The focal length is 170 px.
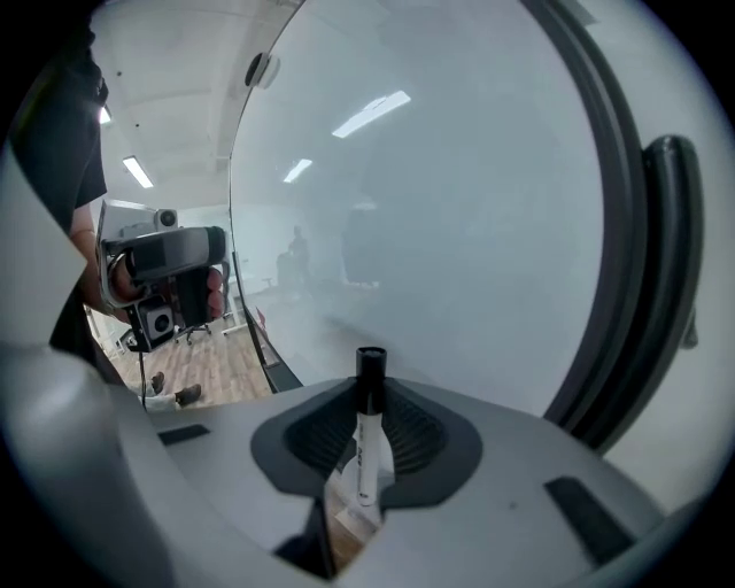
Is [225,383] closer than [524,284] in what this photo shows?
No

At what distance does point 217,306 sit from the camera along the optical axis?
12.8 centimetres

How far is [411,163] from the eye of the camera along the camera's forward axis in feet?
0.283

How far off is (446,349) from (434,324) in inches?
0.70

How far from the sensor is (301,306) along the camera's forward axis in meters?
0.237

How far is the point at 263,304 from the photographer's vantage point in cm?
42.5

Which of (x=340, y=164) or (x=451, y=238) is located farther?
(x=340, y=164)

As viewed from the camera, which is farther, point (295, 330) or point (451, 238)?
point (295, 330)

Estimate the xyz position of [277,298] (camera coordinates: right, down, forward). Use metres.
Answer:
(-0.180, 0.008, 0.315)

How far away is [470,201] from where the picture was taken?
72 millimetres

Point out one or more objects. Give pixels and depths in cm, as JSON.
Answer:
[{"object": "whiteboard", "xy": [459, 207], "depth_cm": 7.7}]

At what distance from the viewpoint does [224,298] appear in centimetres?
13.2

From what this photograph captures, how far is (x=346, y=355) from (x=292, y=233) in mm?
169

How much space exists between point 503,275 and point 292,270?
0.240m

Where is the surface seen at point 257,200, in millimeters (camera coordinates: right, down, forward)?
(-242, -203, 311)

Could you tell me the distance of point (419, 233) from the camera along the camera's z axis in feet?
0.315

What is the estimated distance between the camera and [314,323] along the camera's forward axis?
0.719 ft

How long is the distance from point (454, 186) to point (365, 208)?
64mm
